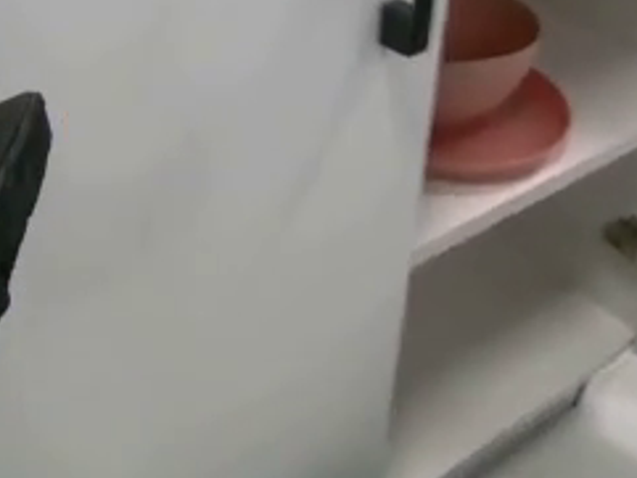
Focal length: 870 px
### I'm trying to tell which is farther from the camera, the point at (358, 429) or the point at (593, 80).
Probably the point at (593, 80).

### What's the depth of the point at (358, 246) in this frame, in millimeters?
Depth: 442mm.

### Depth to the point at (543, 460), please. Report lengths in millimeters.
It's 892mm away.

